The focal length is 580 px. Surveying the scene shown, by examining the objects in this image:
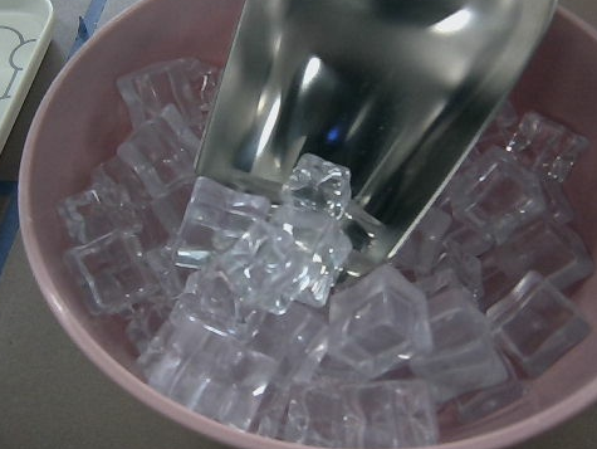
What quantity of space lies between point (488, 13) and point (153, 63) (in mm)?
126

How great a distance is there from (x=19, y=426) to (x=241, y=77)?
163mm

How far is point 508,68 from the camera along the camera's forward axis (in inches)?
7.82

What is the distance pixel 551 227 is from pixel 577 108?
5.0 centimetres

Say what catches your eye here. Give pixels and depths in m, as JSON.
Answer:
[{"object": "pink bowl", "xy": [47, 159], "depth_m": 0.186}]

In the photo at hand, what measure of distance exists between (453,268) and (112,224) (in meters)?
0.117

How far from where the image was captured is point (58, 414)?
22.8 centimetres

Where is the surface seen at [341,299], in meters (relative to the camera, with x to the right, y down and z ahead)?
(0.014, 0.024, 0.188)

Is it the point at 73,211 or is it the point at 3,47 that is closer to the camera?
the point at 73,211

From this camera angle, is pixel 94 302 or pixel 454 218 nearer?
pixel 94 302

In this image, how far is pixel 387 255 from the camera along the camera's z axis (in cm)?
20.0

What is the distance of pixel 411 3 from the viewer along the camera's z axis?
0.641 ft

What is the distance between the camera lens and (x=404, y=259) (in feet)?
0.664

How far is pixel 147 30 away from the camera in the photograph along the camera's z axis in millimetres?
226

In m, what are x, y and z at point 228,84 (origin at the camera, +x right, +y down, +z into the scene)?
(-0.027, -0.053, 0.221)

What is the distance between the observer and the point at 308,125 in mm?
215

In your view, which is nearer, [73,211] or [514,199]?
[73,211]

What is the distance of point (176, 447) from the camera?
0.729ft
